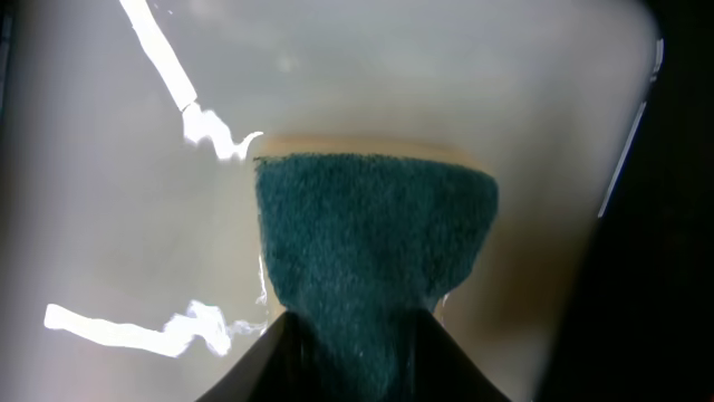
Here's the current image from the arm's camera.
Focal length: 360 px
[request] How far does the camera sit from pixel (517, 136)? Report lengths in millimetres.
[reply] 105
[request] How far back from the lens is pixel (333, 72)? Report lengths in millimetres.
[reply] 100
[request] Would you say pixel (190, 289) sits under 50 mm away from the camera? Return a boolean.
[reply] False
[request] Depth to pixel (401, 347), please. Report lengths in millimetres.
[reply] 82
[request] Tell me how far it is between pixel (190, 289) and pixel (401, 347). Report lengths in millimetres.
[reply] 64
